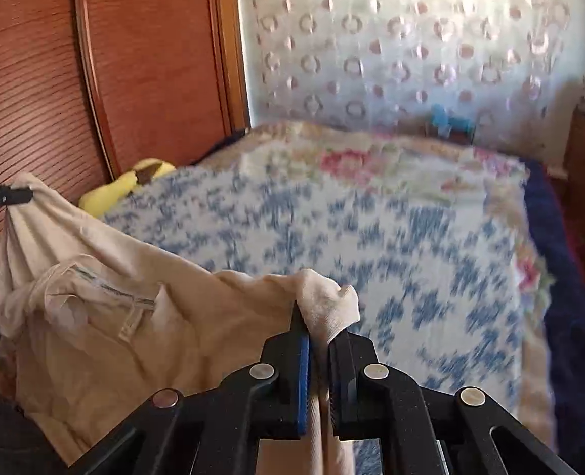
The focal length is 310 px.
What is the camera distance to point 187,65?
3.780 feet

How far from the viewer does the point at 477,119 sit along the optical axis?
1.672 meters

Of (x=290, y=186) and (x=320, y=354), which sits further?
(x=290, y=186)

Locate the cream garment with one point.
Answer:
(157, 332)

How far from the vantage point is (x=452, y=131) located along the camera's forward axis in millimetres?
1658

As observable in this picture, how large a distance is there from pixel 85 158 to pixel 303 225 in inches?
34.39

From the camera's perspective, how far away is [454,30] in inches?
57.07

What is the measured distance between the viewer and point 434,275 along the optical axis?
0.316m

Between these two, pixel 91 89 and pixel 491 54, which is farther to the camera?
pixel 491 54

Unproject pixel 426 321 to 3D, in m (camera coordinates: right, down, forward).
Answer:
(0.124, 0.079, 0.270)

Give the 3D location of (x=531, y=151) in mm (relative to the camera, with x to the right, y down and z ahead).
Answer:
(1535, -559, 1570)

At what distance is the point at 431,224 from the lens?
1.275ft

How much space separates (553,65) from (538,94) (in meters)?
0.238

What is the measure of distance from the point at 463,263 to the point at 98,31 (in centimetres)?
115.7

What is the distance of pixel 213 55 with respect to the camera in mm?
1269

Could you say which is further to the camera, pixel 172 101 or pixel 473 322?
pixel 172 101

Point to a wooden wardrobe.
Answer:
(67, 54)

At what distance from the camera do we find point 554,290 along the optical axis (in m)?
0.522

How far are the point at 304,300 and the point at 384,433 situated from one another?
5.3 centimetres
